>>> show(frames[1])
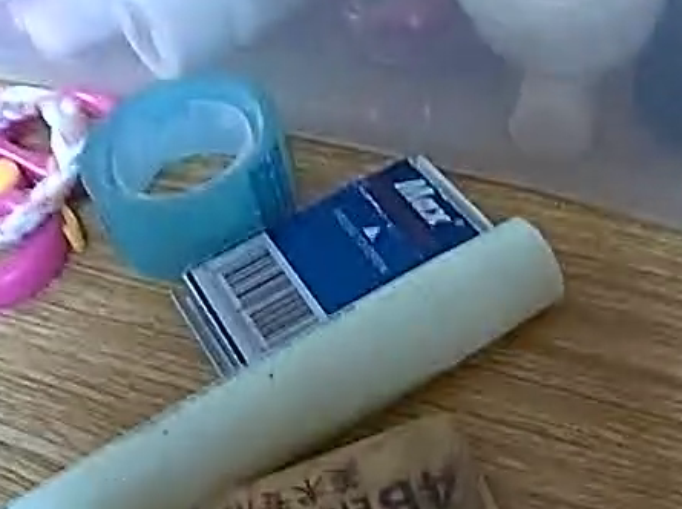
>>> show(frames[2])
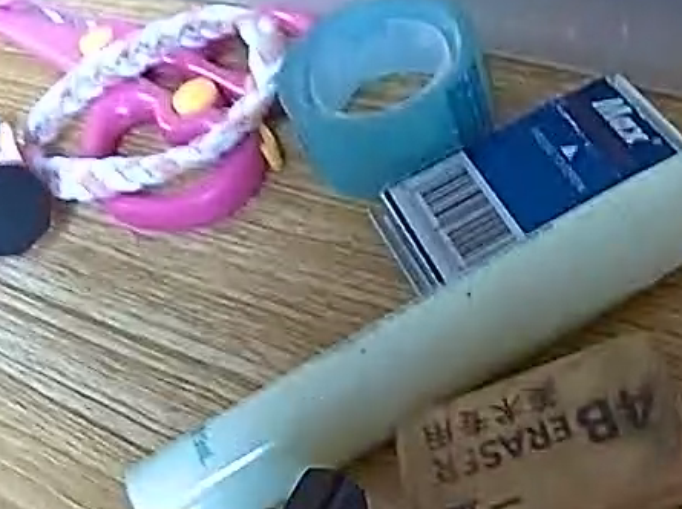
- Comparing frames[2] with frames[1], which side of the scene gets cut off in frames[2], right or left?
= right
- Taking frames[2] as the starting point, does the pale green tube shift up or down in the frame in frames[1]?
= down
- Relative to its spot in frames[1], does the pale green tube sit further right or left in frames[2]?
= right
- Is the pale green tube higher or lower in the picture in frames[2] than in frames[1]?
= higher
